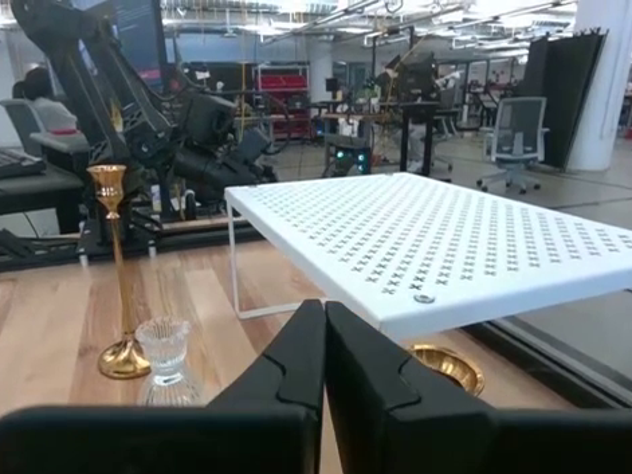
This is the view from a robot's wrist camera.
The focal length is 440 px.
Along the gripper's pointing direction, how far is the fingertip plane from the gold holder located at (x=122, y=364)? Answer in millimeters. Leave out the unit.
250
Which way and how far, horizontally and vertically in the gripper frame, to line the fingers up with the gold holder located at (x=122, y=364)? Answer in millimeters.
left: 163 and down: 195
